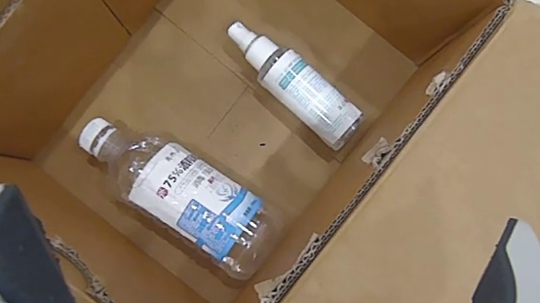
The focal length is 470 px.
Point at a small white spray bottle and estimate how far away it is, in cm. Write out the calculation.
Position in the image: (293, 81)
Edge pixels: (230, 25), (352, 135)
Span in pixels = sqrt((352 - 230)**2 + (135 - 25)**2) = 164 px
Physical span ~ 14.1 cm
Distance = focal length * physical span / span in pixels = 470 * 14.1 / 164 = 40.4 cm
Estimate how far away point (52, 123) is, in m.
0.400
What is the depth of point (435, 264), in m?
0.243
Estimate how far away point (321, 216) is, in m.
0.326
